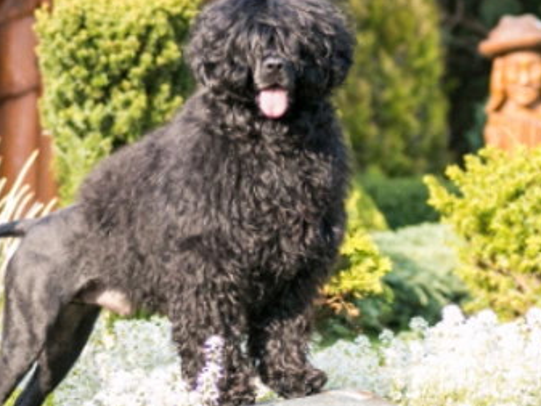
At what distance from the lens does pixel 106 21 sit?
17415 mm

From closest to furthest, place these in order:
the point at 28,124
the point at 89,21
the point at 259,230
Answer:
the point at 259,230, the point at 89,21, the point at 28,124

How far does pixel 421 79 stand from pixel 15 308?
19.7 m

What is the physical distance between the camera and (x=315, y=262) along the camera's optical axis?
10108 mm

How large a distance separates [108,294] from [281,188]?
4.15 feet

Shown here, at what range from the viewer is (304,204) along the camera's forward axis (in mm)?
9890

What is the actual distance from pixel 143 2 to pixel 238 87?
26.1 feet

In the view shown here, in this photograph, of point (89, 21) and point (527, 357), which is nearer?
point (527, 357)

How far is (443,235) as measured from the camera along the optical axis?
22.3m

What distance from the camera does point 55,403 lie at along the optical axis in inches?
487

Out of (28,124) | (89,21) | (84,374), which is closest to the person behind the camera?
(84,374)

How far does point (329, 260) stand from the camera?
10202mm

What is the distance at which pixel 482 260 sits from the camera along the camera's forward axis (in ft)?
54.9

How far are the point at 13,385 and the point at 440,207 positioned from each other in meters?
6.31

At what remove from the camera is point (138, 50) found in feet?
58.3

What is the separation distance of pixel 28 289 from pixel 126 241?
22.9 inches

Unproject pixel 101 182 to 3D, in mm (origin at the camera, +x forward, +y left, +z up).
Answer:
(10721, 690, 85)

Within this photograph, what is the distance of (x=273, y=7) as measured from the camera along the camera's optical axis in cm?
972

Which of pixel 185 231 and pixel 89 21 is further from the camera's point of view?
pixel 89 21

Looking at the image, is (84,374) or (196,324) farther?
(84,374)

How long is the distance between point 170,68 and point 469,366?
7345 millimetres

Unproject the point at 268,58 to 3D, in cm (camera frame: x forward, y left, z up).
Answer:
(942, 1, 52)

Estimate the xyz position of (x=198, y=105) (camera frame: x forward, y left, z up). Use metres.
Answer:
(10.21, 0.28, 0.38)
